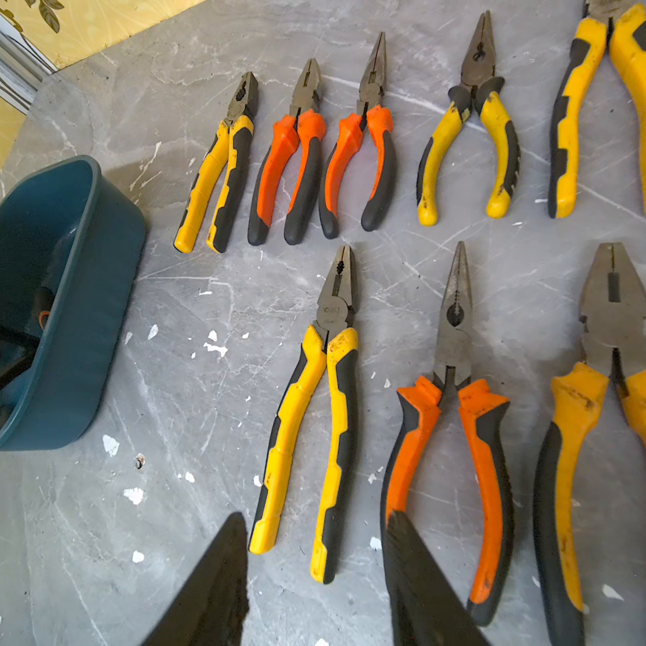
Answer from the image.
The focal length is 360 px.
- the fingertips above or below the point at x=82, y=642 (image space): Above
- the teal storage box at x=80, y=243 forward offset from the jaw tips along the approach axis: 21.2 cm
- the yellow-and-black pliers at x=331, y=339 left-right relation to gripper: Right
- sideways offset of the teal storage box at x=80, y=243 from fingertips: 17.8 cm left
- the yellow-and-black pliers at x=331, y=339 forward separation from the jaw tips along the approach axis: 13.1 cm
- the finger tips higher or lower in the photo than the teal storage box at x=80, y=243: Lower
